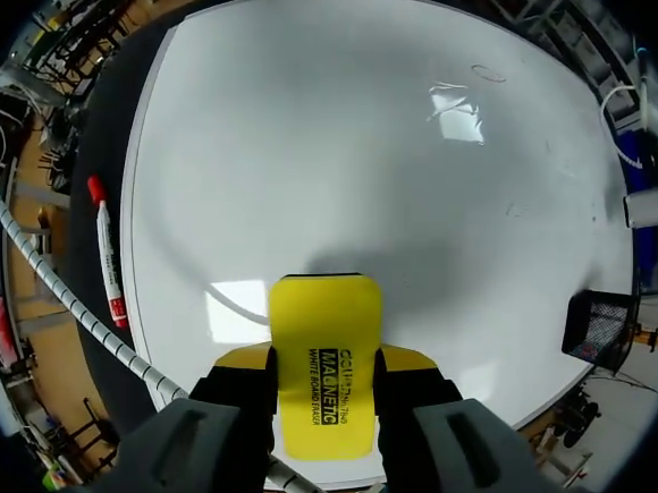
Is the spot at pixel (504,374) less than 300 millimetres away from where the picture was taken? Return a boolean.
true
i need the depth for the spot at pixel (308,404)
[mm] No need to be exact. Spell it out.
ninety-one millimetres
Q: distance between the spot at pixel (351,155) and the spot at pixel (308,404), in mm? No need to be exact. Spell it out.
one hundred fifty-six millimetres
please estimate depth for the spot at pixel (262,236)
[mm] No need to be exact. Spell it out.
one hundred fifty-nine millimetres
